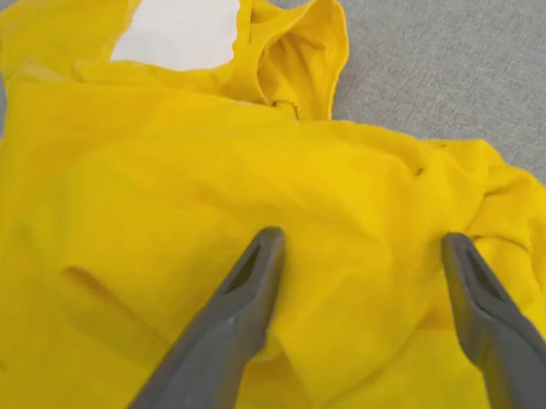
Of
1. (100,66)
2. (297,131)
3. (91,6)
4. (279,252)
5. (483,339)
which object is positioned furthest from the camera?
(91,6)

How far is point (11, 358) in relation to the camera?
0.144 meters

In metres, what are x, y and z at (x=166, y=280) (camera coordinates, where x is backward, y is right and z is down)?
(-0.115, -0.028, 0.021)

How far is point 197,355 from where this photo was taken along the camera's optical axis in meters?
0.073

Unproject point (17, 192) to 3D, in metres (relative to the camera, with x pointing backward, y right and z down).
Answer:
(-0.170, -0.096, -0.005)

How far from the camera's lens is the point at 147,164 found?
4.95 inches

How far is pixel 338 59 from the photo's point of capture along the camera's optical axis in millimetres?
186

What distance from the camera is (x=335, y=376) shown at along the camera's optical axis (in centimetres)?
10.2

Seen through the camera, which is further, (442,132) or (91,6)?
(91,6)

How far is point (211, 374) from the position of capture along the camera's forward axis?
70 millimetres

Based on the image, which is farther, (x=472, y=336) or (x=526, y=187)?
(x=526, y=187)

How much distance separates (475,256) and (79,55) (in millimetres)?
222

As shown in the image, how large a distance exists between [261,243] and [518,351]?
6.3 centimetres

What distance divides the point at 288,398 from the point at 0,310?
10.2cm

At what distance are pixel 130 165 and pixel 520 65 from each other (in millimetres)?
177

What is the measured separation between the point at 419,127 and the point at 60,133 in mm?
148

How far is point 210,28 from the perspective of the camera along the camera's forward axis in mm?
210

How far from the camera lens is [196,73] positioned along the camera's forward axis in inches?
7.79

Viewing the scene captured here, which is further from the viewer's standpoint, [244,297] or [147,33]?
[147,33]

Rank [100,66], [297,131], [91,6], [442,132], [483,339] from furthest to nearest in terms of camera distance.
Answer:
[91,6] > [100,66] > [442,132] > [297,131] > [483,339]

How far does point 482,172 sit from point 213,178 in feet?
0.274

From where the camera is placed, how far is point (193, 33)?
212 mm

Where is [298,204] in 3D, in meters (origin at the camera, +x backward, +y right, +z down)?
(-0.113, 0.007, 0.000)
